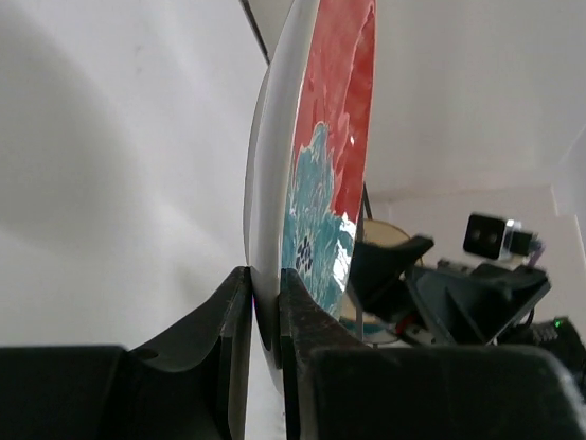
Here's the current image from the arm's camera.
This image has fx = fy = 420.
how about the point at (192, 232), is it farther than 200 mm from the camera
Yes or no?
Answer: Yes.
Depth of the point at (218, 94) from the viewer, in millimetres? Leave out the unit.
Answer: 438
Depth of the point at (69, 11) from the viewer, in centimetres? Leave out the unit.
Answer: 23.9
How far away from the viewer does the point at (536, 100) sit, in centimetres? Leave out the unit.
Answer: 72.9
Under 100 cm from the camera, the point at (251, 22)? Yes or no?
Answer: Yes.
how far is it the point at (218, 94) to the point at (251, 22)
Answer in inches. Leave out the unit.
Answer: 7.6
